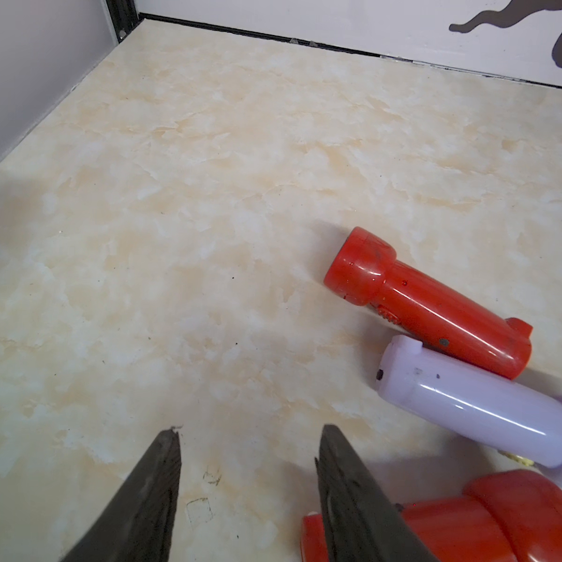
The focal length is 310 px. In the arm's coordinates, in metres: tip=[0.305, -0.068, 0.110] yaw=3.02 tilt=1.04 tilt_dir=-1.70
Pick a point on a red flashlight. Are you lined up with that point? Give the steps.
Red flashlight: at (496, 525)
Spot straight below the gripper: (242, 466)
Gap right in the picture ≈ 0.109 m
Gap up in the picture ≈ -0.023 m
Picture right, in the arm's axes = (cos(yaw), sin(yaw)) = (cos(3.02), sin(3.02)) = (-0.993, 0.121)
Picture up, in the arm's axes = (-sin(yaw), cos(yaw)) = (-0.121, -0.993)
Move = gap right × picture right + gap up × picture up = 0.109 × (-0.993, 0.121) + (-0.023) × (-0.121, -0.993) = (-0.105, 0.036) m
Target = tip + move = (0.305, -0.068) + (-0.105, 0.036) = (0.200, -0.032) m
Distance to move = √((-0.105)² + 0.036²) = 0.111 m
Lined up (within 0.02 m)? 0.111 ≥ 0.02, so no
